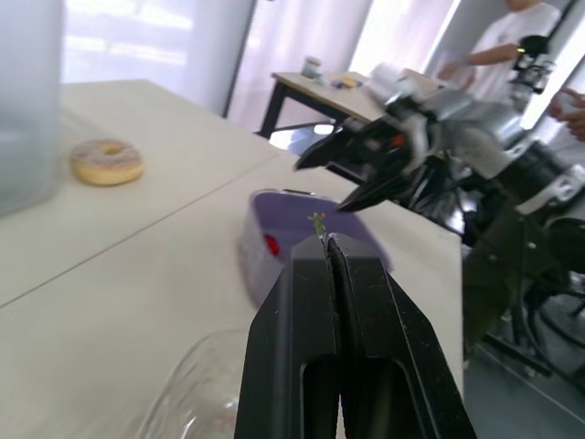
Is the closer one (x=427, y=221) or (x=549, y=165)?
(x=549, y=165)

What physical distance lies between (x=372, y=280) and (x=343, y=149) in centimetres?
29.7

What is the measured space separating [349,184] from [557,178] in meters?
0.421

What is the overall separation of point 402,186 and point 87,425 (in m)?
0.302

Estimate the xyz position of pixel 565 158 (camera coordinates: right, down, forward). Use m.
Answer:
(0.262, -0.058, 0.344)

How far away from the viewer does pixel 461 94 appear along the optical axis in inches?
14.03

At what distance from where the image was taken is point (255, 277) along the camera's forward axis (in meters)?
0.347

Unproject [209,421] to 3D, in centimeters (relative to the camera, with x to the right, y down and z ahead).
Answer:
(-6.1, 14.8, 26.1)

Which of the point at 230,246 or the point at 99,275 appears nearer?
the point at 99,275

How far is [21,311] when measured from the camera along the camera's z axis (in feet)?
0.933

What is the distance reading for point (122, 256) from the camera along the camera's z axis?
36.9cm

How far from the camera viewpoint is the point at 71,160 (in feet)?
1.462

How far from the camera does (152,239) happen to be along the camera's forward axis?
405 millimetres

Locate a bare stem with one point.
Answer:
[318,221]

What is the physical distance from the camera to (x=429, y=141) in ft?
1.138

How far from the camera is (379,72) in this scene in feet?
1.149

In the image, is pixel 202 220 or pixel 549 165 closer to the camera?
pixel 549 165
